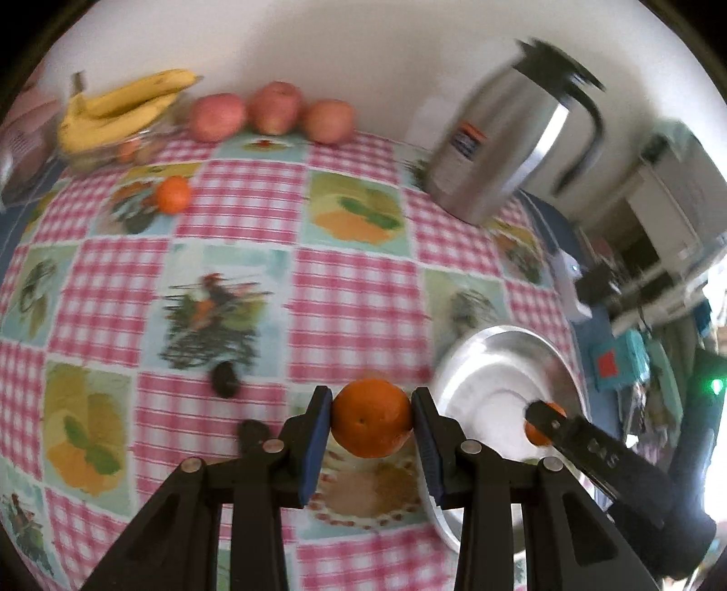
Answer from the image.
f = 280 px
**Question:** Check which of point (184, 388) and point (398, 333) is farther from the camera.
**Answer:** Point (398, 333) is the more distant one.

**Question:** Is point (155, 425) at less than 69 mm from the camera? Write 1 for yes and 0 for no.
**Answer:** 0

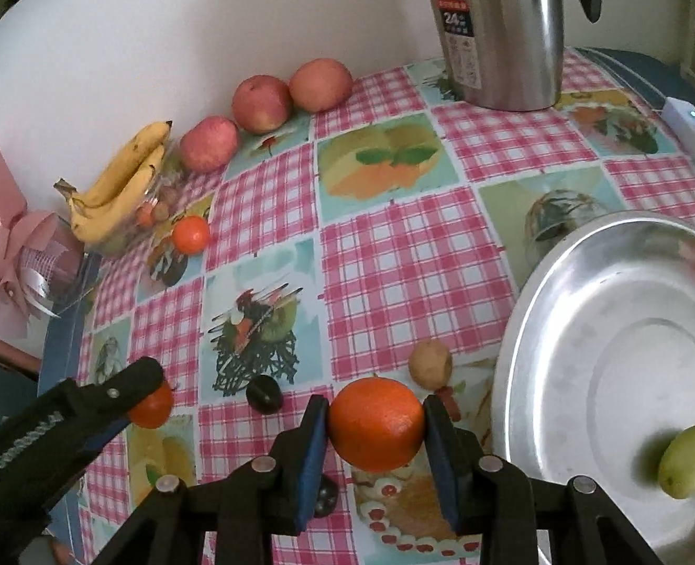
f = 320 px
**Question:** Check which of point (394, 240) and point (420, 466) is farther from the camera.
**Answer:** Point (394, 240) is the more distant one.

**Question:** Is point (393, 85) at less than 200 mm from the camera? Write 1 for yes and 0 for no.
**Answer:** 0

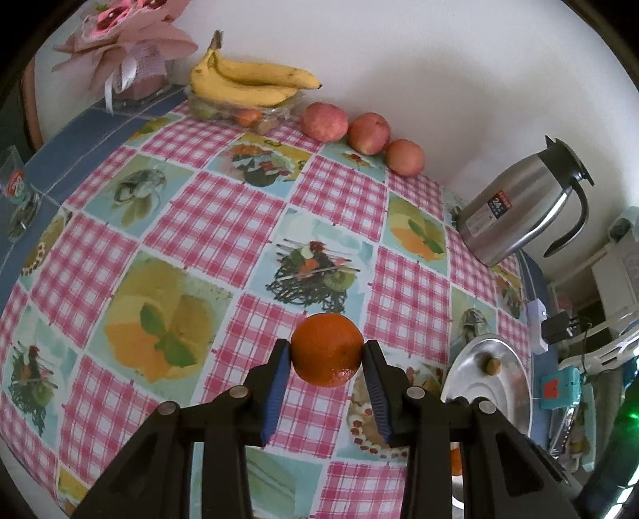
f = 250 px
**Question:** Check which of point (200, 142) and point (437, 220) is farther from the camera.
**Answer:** Point (437, 220) is the more distant one.

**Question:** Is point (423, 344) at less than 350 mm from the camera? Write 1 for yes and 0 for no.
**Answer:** 1

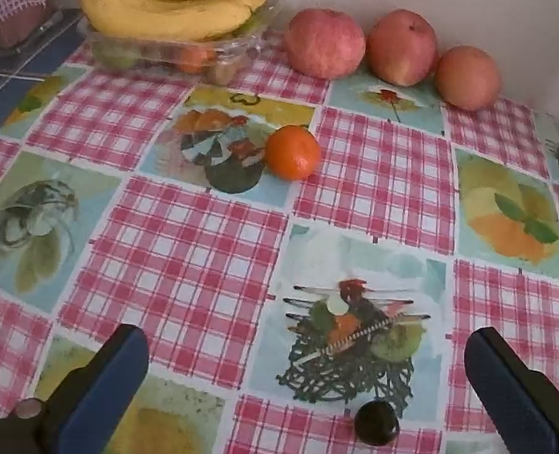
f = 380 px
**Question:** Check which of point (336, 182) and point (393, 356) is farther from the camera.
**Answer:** Point (336, 182) is the more distant one.

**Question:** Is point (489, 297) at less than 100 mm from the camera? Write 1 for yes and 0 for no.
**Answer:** 0

